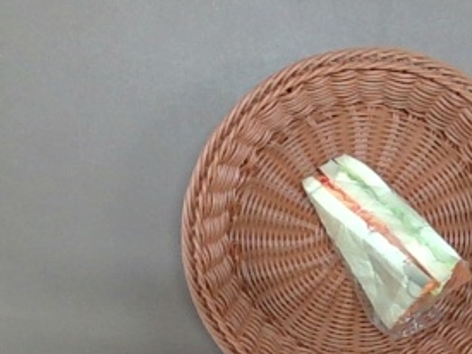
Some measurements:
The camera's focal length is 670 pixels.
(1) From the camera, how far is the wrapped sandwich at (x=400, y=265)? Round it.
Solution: Its depth is about 47 centimetres.
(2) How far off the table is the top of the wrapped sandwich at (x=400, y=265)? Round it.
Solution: Its top is 13 centimetres up.
